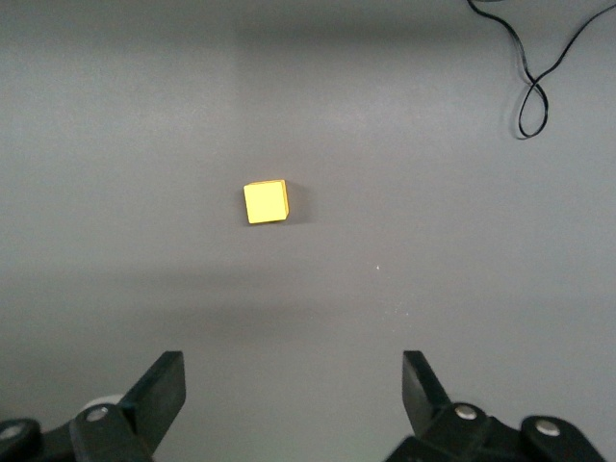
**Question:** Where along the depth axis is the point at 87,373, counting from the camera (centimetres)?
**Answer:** 58.4

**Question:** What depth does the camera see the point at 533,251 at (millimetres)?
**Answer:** 545

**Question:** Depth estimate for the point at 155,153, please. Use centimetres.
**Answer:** 52.2

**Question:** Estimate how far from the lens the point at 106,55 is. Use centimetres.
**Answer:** 49.8

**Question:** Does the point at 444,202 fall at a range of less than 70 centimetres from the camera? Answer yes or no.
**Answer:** Yes

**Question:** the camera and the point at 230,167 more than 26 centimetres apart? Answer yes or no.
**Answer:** Yes

